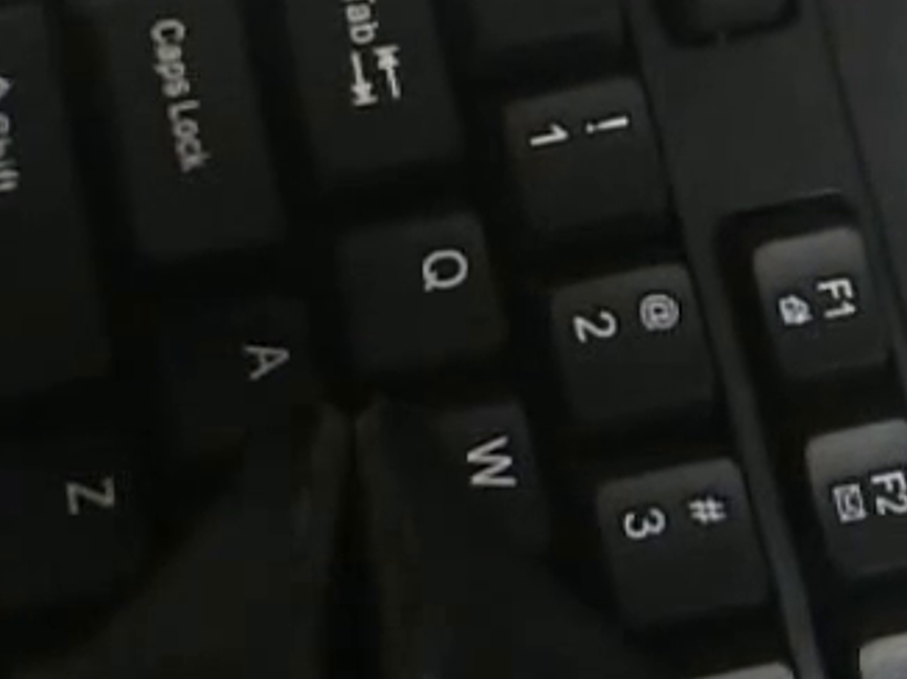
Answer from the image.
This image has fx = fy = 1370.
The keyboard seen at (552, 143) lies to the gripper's right.
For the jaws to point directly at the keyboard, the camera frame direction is up.
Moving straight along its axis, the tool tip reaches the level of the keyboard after 0.028 m.
